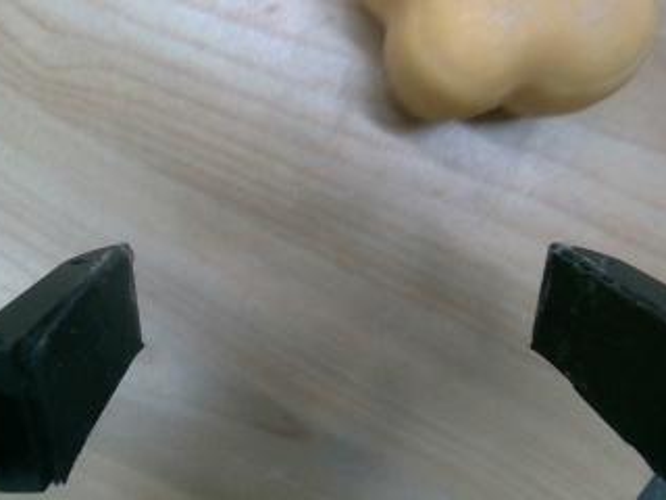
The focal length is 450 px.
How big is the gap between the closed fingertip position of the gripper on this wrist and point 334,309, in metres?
0.019

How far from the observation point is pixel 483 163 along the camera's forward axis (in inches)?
4.89

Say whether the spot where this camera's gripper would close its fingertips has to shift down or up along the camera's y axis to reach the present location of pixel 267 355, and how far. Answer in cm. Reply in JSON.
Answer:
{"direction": "down", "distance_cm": 2.4}

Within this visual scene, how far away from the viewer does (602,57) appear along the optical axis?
0.088 m

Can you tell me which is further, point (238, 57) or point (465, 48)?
point (238, 57)

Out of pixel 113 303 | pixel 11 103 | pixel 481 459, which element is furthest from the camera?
pixel 481 459

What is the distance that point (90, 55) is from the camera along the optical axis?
4.44 inches

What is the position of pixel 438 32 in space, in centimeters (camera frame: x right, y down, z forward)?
(2.0, -4.1, 8.6)

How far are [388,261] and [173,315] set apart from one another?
2.44 inches

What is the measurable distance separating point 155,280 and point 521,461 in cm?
12.2

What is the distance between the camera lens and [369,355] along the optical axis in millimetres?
131

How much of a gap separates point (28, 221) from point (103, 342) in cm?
6.4

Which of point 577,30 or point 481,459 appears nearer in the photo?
point 577,30

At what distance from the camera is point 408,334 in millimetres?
131

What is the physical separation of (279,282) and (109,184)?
0.053 meters

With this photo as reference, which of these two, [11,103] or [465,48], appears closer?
[465,48]

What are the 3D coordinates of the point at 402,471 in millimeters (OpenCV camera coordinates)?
(21, 67, 138)

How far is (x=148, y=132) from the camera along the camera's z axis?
0.384 feet

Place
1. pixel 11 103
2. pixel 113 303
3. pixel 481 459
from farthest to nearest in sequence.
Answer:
pixel 481 459 → pixel 11 103 → pixel 113 303

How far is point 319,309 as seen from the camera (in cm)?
12.8

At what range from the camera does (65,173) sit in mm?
117

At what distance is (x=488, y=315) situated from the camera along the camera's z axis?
132mm

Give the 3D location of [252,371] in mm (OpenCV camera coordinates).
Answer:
(-23, 35, 130)

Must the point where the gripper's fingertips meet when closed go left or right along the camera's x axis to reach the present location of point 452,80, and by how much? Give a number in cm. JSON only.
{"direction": "right", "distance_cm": 2.0}

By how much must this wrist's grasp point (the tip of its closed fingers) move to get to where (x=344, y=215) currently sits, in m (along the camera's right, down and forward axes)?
(0.000, -0.016, 0.011)

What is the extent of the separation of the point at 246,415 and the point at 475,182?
0.093 m

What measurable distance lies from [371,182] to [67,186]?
0.268 feet
